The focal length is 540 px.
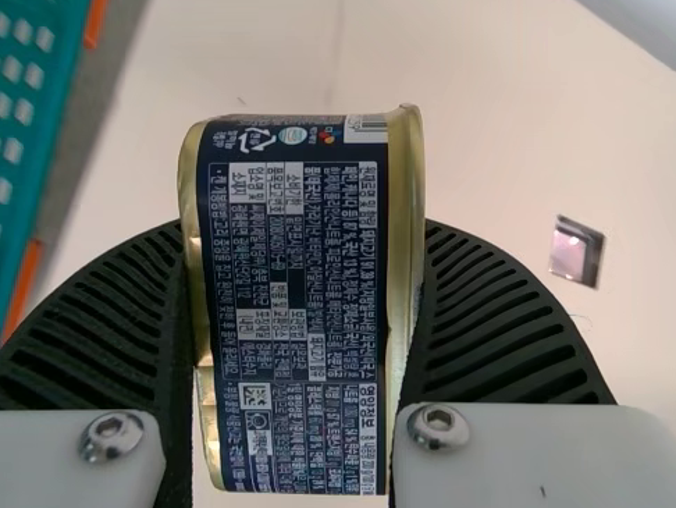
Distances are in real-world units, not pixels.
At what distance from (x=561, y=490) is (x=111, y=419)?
0.178ft

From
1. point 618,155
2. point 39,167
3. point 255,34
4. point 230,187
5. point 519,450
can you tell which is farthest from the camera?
point 618,155

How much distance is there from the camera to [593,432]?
0.067m

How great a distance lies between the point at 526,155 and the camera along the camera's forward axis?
0.451 m

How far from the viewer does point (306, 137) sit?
0.351 feet

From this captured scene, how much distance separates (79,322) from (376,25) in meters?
0.351

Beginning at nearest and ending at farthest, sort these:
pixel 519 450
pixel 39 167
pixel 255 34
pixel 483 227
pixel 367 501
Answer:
pixel 519 450
pixel 39 167
pixel 255 34
pixel 367 501
pixel 483 227

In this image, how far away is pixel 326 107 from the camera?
37.0 centimetres

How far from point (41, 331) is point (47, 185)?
0.268 m

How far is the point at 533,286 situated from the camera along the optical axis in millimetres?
102

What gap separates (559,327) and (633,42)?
0.545m

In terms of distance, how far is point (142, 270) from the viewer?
11.1cm

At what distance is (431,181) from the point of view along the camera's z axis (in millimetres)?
408

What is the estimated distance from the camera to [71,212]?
302 mm

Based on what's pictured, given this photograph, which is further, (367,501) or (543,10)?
(543,10)

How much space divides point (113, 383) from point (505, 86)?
0.428 metres

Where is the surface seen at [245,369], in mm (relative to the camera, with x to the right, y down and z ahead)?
(-20, 25, 119)

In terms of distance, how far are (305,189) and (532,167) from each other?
0.391 metres

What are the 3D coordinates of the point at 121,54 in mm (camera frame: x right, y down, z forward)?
(-137, -126, 337)

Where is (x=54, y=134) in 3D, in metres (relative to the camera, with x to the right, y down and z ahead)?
(-0.167, -0.071, 0.317)

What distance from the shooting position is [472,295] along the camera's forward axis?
0.101 metres

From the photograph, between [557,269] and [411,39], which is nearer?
[411,39]

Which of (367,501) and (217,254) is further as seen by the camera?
(367,501)
